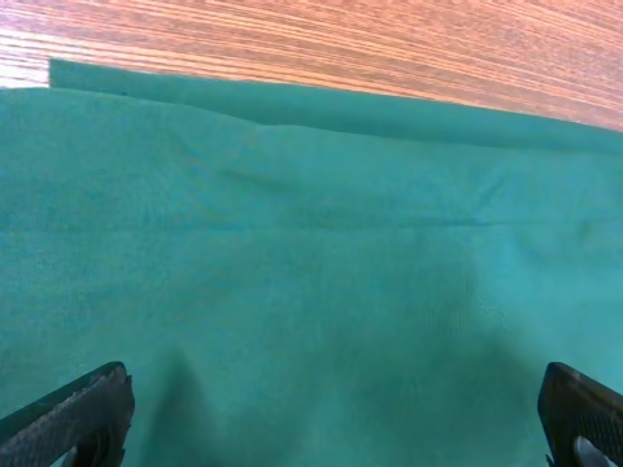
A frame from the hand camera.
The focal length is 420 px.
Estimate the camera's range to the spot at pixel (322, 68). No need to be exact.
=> Its depth is about 0.18 m.
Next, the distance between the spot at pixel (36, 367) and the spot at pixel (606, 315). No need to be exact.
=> It comes to 0.26 m.
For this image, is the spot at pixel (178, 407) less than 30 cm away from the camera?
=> Yes.
